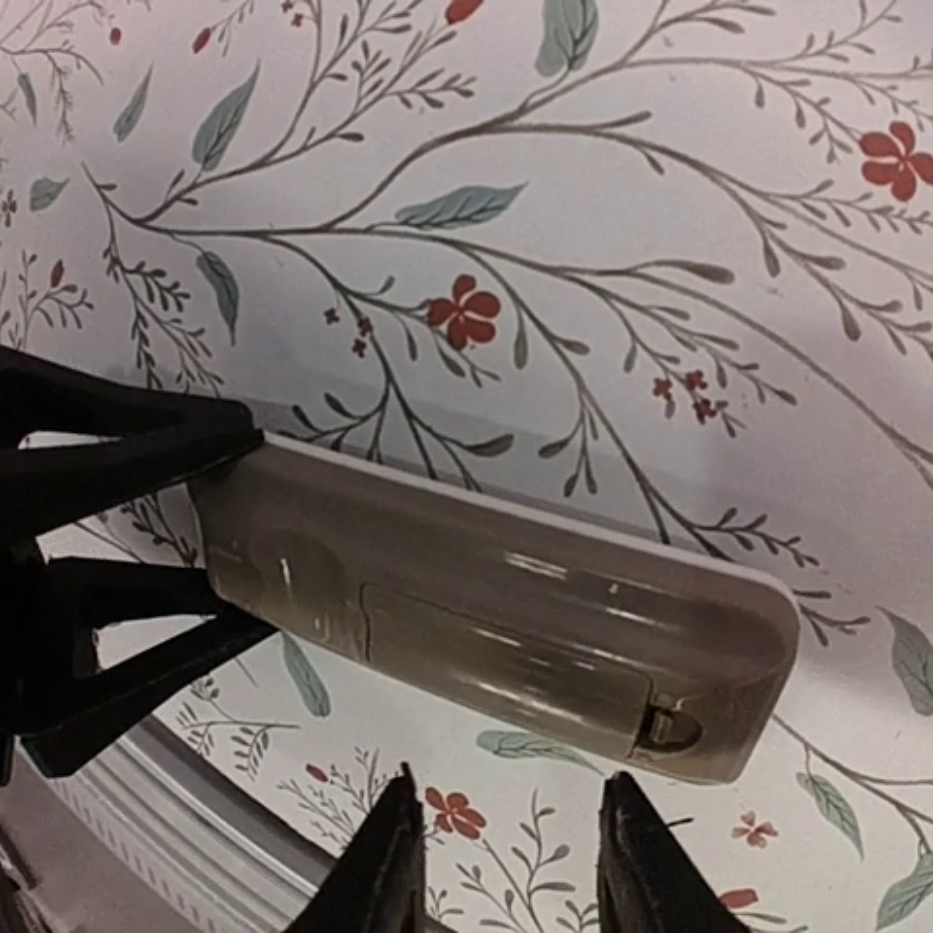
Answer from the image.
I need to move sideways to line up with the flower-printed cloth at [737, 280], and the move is 4.0 cm right.
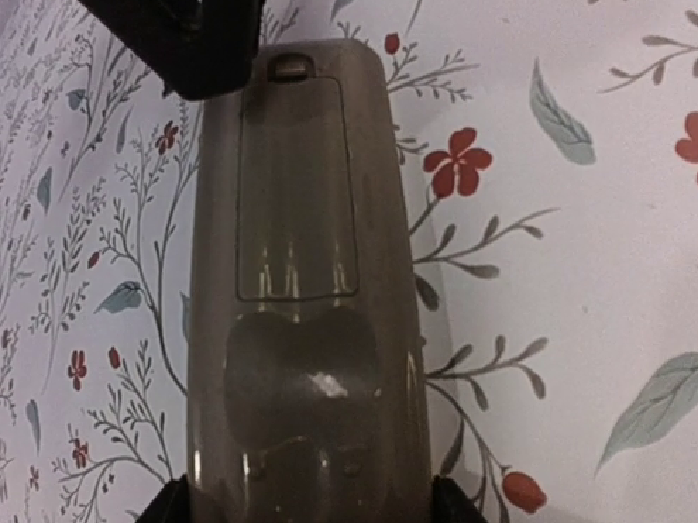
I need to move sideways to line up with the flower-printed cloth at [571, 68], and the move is 6.5 cm right.
